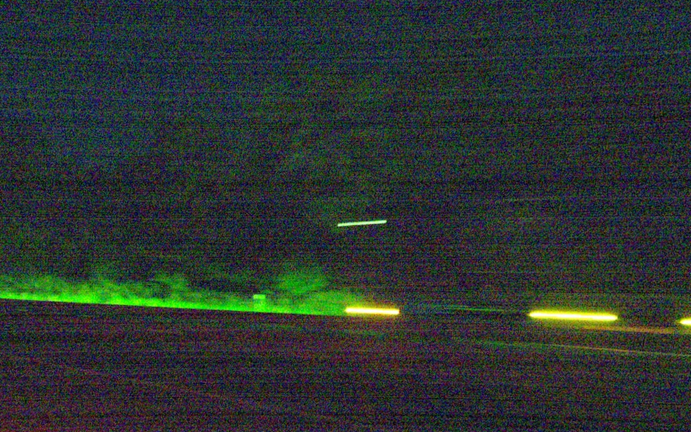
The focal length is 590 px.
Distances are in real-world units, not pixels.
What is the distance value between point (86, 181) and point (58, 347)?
7149cm

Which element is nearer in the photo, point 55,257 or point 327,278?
point 327,278

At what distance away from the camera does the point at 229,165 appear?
5705cm

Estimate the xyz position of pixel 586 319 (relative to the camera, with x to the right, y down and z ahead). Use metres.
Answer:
(5.37, 2.28, 13.80)

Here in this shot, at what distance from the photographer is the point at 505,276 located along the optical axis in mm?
14189

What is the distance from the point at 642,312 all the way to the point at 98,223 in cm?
7348

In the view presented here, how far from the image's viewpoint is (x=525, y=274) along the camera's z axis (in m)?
13.9

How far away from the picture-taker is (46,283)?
51.3 metres

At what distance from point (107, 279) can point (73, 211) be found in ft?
71.6

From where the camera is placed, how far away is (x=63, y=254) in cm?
5377

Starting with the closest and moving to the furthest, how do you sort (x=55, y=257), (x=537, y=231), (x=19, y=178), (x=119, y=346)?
(x=119, y=346) < (x=537, y=231) < (x=55, y=257) < (x=19, y=178)

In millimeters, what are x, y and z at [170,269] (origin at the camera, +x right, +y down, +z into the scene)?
(-14643, 4300, 47584)

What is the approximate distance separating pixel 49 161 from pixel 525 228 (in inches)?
2651

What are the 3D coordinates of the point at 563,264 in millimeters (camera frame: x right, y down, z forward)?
(4722, 1076, 13501)

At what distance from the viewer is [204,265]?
151 feet

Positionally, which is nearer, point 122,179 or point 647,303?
point 647,303

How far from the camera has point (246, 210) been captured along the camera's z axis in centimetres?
5320

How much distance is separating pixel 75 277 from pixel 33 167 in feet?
62.8

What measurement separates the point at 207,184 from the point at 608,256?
4613 centimetres

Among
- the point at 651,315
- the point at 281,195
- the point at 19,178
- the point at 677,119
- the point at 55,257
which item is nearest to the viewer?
the point at 651,315

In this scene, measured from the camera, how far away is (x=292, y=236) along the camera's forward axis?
46667mm

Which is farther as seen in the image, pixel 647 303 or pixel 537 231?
pixel 537 231

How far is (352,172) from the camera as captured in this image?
128 ft
